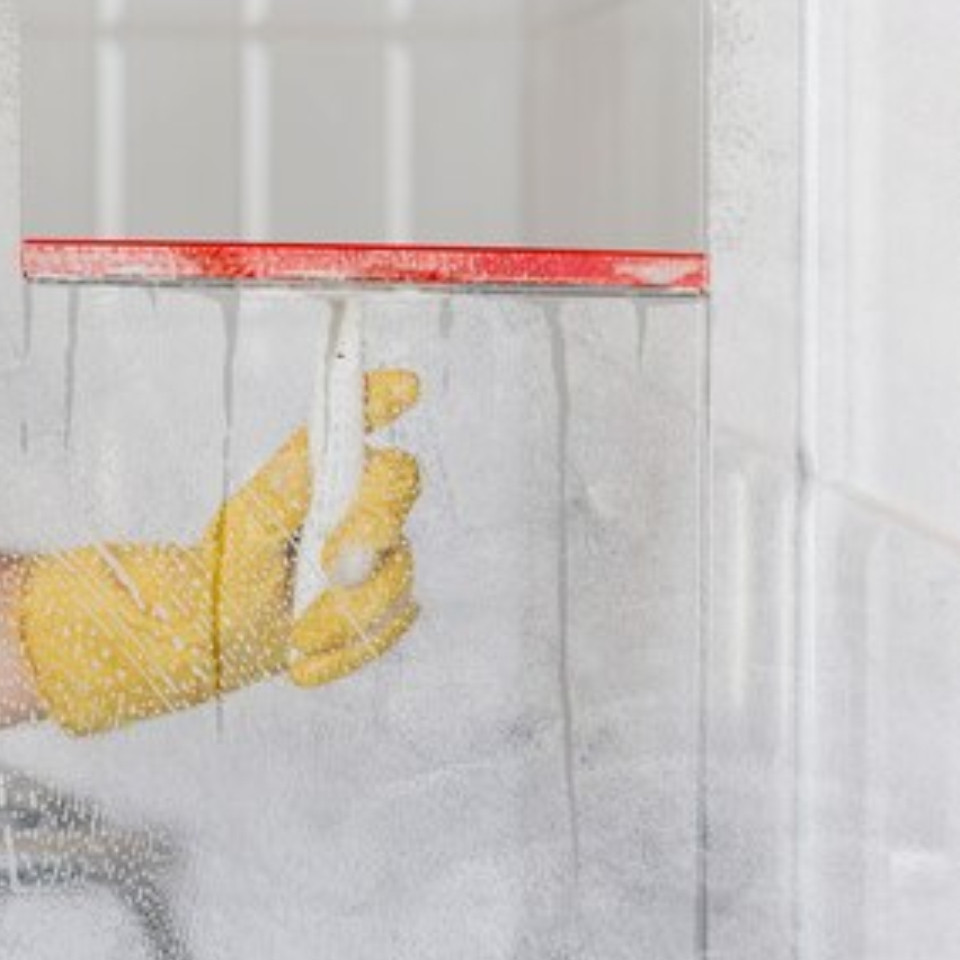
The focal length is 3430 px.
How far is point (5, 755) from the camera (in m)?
1.429
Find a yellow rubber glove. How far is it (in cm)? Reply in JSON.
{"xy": [224, 593], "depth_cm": 143.6}
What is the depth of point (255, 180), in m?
1.426
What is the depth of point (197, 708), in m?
1.436
